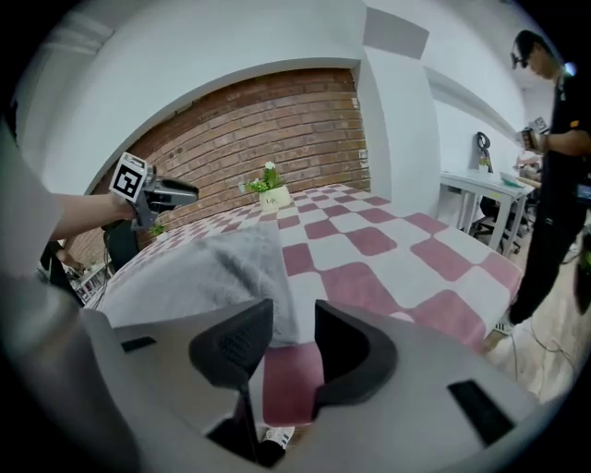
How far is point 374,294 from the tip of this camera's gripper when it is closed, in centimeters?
9.7

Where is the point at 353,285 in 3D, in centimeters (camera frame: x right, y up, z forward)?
(6.7, -6.2, 15.2)

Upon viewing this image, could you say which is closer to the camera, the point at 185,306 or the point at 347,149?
the point at 185,306

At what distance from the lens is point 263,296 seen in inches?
6.58

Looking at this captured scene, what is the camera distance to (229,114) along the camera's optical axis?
569 mm

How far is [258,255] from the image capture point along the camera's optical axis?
0.843 ft

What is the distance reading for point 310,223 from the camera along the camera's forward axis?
34.3 cm

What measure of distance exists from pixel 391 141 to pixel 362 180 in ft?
0.962

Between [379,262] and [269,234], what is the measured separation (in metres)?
0.240

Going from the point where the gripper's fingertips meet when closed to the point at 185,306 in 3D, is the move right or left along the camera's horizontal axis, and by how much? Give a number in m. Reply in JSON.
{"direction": "left", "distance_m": 0.168}

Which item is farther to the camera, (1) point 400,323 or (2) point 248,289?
(2) point 248,289

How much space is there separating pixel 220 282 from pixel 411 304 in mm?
264

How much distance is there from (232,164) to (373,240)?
784 mm

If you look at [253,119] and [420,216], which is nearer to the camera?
[420,216]

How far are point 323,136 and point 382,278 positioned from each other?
78.8 cm

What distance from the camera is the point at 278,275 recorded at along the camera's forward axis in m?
0.197

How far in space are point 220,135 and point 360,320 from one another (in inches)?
36.21

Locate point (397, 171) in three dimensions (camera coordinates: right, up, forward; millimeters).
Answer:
(512, 316, 583)

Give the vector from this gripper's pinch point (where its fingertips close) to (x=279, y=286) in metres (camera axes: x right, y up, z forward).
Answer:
(-0.016, -0.017, 0.070)

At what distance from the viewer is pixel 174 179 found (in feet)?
0.922

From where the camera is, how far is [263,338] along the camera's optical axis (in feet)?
0.276

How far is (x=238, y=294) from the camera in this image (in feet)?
0.591

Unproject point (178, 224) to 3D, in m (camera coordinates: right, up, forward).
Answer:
(-0.811, 0.059, 0.790)

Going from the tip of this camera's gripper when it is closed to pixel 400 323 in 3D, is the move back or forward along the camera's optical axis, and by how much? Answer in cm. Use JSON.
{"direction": "back", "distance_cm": 4.8}

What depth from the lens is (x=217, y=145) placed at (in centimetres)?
63.3

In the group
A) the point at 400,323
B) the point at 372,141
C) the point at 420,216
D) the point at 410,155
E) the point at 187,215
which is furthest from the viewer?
the point at 187,215

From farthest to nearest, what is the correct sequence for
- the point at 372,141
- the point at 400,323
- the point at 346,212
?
1. the point at 372,141
2. the point at 346,212
3. the point at 400,323
